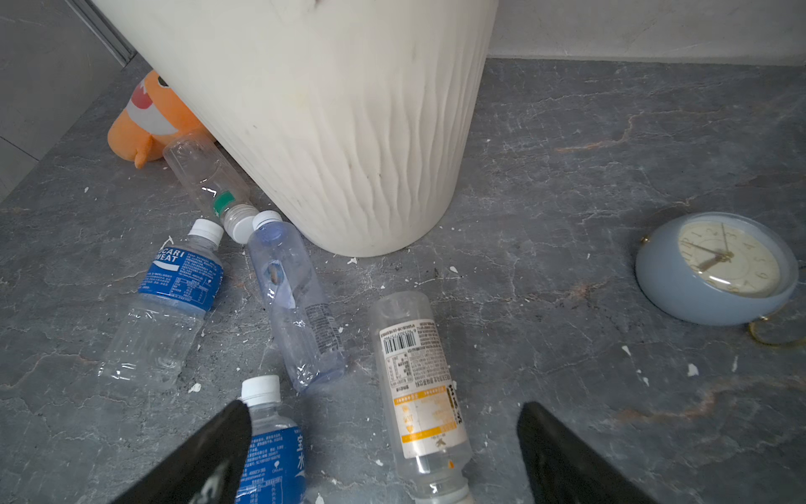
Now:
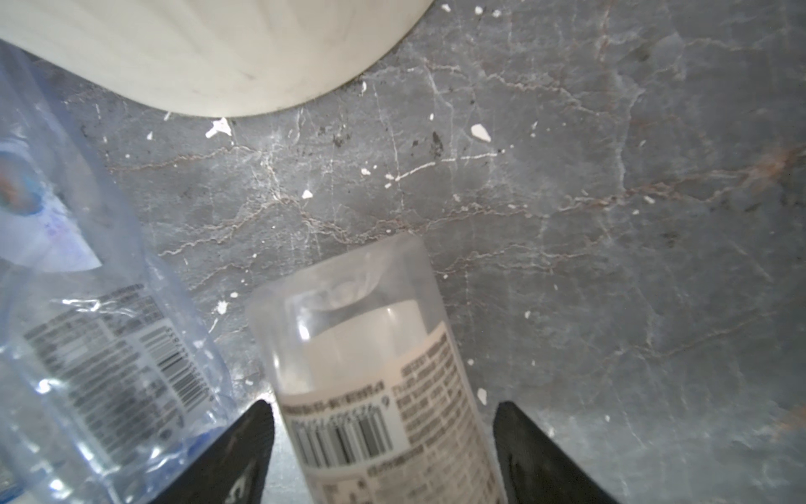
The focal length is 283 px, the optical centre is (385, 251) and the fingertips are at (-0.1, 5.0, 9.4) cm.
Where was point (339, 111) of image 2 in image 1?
[398, 258]
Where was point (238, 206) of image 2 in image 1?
[355, 289]
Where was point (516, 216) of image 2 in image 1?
[468, 302]
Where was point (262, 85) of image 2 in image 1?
[374, 248]
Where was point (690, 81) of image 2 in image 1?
[538, 256]
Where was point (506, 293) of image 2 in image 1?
[465, 335]
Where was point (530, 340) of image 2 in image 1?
[477, 358]
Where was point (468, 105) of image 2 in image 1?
[448, 259]
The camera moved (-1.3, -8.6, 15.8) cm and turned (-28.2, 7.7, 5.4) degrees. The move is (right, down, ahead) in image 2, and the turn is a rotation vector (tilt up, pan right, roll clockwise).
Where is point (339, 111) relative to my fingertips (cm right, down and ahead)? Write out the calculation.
Match in image 1: (398, 258)
Lens distortion: small
With the camera's turn undone = (398, 258) rotated by (28.2, -7.7, -5.4) degrees = (352, 108)
Parallax in x = 352 - 339 = 13 px
Pixels from centre = 352 - 385 = -33 px
Depth = (focal length * move right - pixels from centre * move ahead) / parallax = (283 * (-1.3) - (-33) * 15.8) / 13 = (-367.9 - (-521.4)) / 13 = 153.5 / 13 = 11.8 cm
Right of the camera: about -1.9 cm
Down from the camera: about -5.5 cm
From the fingertips = (right, down, depth) - fingertips = (-1.9, -5.5, 11.8) - (-0.1, 5.0, 9.4) = (-1.8, -10.5, 2.4) cm
Would closing now pinch that exact spot? no
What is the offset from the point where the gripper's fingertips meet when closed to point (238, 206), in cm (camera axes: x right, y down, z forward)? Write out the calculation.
Match in image 1: (355, 289)
Lens distortion: small
With the camera's turn undone = (355, 289) rotated by (28.2, -7.7, -5.4) degrees = (309, 149)
Parallax in x = 309 - 238 = 71 px
Pixels from centre = 309 - 385 = -76 px
Depth = (focal length * move right - pixels from centre * move ahead) / parallax = (283 * (-1.3) - (-76) * 15.8) / 71 = (-367.9 - (-1200.8)) / 71 = 832.9 / 71 = 11.7 cm
Right of the camera = (x - centre x) * depth / focal length = (238 - 385) * 11.7 / 283 = -6.1 cm
Down from the camera = (y - centre y) * depth / focal length = (206 - 251) * 11.7 / 283 = -1.9 cm
From the fingertips = (right, down, depth) - fingertips = (-6.1, -1.9, 11.7) - (-0.1, 5.0, 9.4) = (-6.0, -6.9, 2.3) cm
Would closing now pinch that exact spot? no
